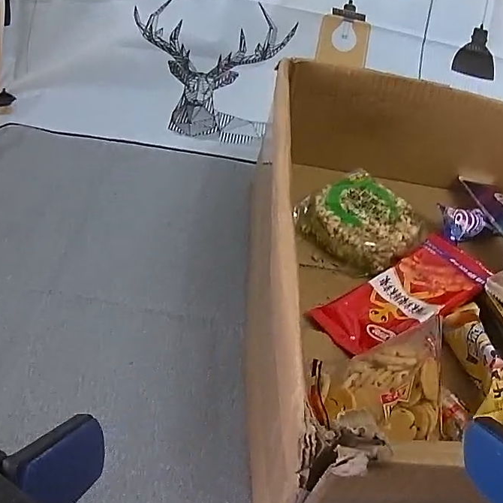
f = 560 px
Does hugging the left side of the frame give less or more clearance from the cookie bag near (x=354, y=217) than hugging the right side?
(a) less
(b) more
-> b
From the viewpoint of someone looking back toward the camera, is the cookie bag near (x=354, y=217) on their right or left?
(a) right
(b) left
-> b
